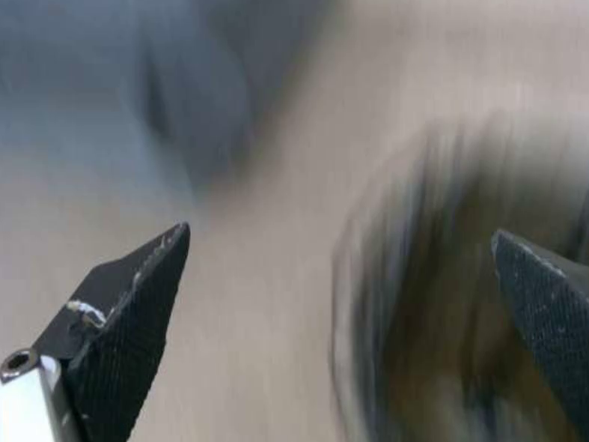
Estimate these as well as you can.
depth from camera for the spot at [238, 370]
about 0.481 m

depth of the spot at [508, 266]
about 0.105 m

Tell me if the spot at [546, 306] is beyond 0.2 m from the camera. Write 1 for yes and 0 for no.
0

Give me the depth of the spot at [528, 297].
about 0.096 m

